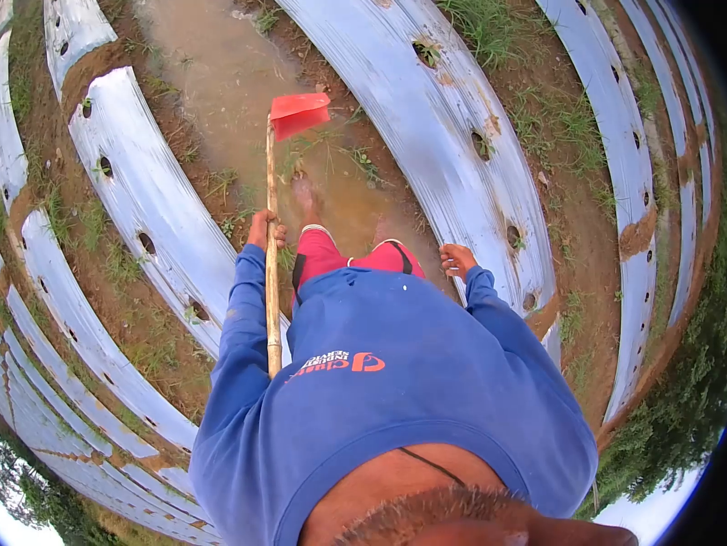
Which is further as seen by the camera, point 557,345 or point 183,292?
point 557,345

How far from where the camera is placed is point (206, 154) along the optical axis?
1063 mm

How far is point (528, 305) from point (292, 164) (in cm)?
141.3

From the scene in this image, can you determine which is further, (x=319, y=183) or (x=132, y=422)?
(x=132, y=422)

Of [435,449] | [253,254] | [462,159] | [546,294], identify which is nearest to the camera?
[435,449]

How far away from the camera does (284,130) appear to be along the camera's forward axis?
36.50 inches

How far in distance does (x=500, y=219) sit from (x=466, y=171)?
0.286 meters

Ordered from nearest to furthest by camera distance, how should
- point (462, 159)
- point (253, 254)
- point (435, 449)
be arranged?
1. point (435, 449)
2. point (253, 254)
3. point (462, 159)

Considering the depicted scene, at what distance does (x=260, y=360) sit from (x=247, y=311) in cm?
9.4

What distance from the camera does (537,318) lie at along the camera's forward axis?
4.731 ft

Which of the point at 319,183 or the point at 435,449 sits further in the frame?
the point at 319,183

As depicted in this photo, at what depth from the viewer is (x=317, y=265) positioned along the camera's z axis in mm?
694

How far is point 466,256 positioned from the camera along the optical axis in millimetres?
647

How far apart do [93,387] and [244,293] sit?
2856mm

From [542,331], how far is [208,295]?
1.892 meters

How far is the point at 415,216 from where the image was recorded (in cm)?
126.0

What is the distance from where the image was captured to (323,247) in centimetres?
75.1

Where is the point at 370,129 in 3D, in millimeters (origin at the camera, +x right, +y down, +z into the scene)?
(46, -609, 1083)

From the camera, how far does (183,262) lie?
3.484ft

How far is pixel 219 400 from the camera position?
0.892 ft

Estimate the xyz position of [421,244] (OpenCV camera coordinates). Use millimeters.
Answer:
(281, -135, 1328)

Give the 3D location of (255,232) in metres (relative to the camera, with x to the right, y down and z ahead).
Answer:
(-0.221, -0.084, 0.539)

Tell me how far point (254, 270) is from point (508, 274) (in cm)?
118.4
